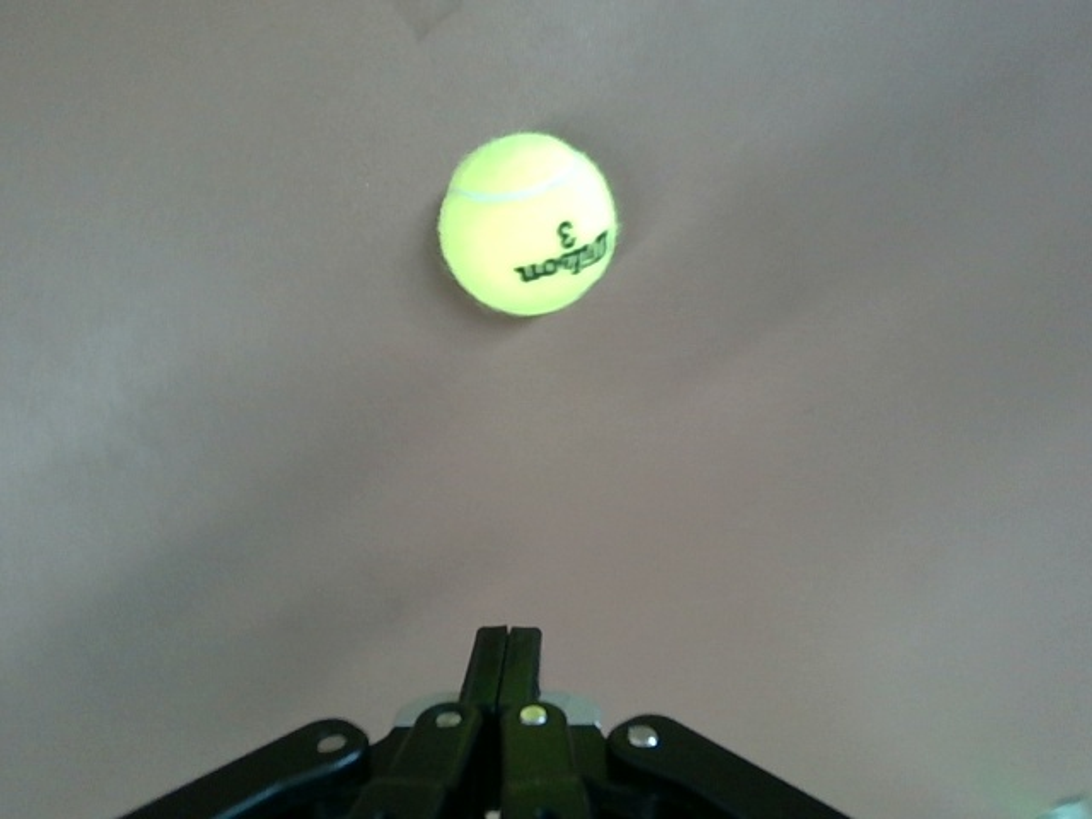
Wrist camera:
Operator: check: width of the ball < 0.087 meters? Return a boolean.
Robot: true
